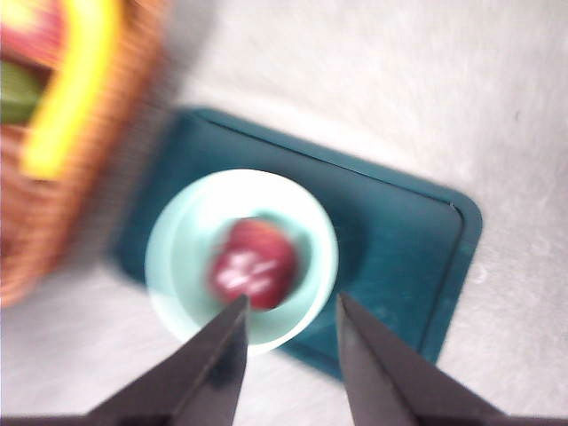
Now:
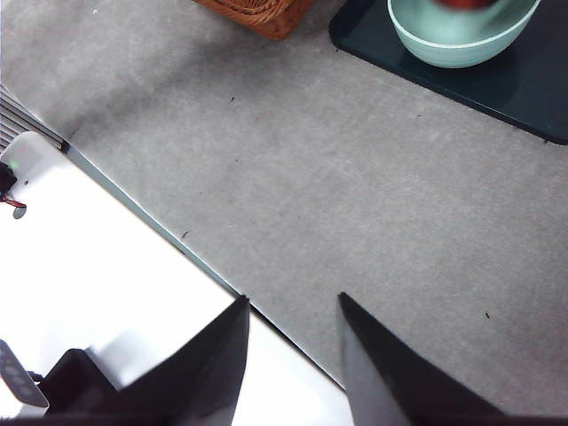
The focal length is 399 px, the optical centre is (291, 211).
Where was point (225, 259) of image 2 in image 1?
out of view
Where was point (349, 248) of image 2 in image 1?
out of view
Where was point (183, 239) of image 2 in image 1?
out of view
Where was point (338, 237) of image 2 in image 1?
out of view
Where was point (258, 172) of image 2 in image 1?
out of view
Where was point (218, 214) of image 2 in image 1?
out of view
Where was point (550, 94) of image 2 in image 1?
hidden
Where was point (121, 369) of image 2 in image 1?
out of view
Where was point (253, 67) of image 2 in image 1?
[21, 317]
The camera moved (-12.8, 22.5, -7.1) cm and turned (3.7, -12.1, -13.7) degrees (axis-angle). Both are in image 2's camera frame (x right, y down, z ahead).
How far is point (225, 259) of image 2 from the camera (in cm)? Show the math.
Same point in image 1: out of view, so can't triangulate
Depth ≈ 37.2 cm
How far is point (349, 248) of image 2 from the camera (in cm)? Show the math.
Same point in image 1: out of view, so can't triangulate
Depth ≈ 34.1 cm
